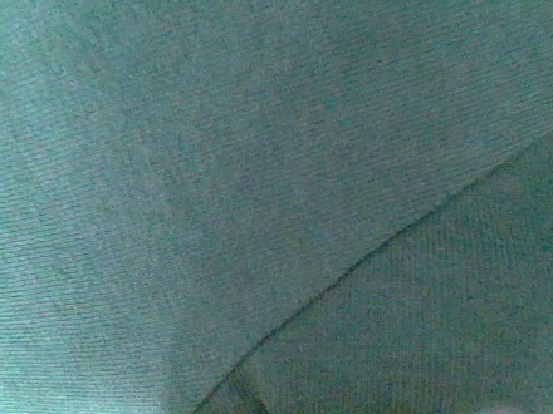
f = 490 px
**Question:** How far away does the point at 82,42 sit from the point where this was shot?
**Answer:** 8.1 cm

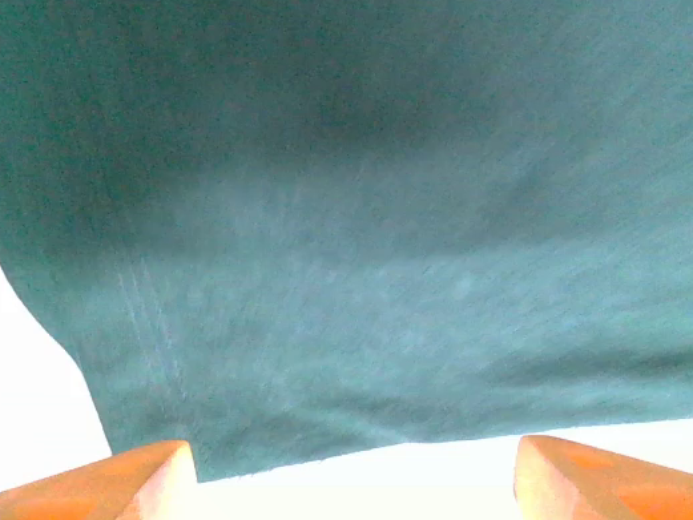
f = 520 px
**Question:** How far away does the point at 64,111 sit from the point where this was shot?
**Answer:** 11.3 cm

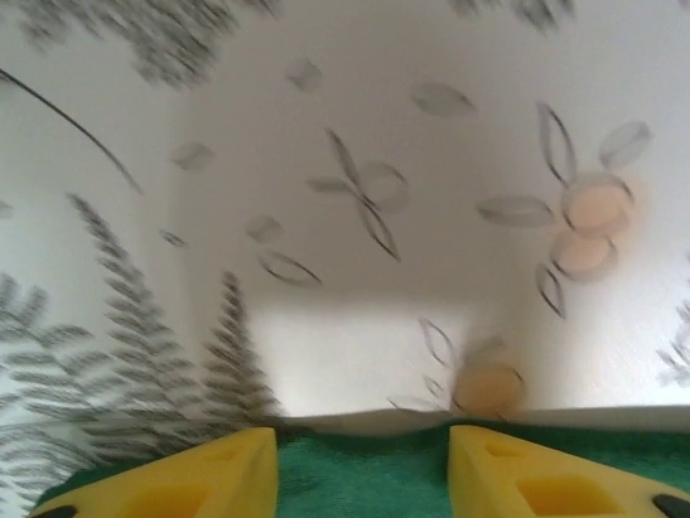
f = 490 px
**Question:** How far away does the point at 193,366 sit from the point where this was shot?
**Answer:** 9.3 cm

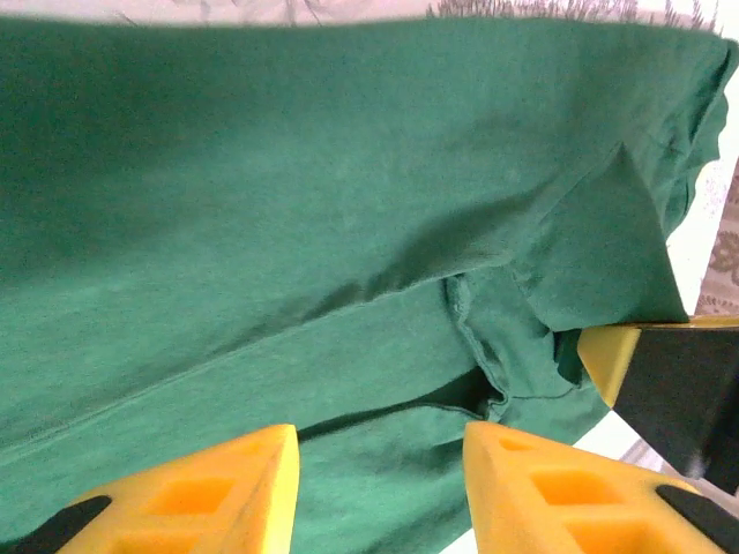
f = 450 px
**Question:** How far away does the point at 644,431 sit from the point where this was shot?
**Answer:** 17.3 cm

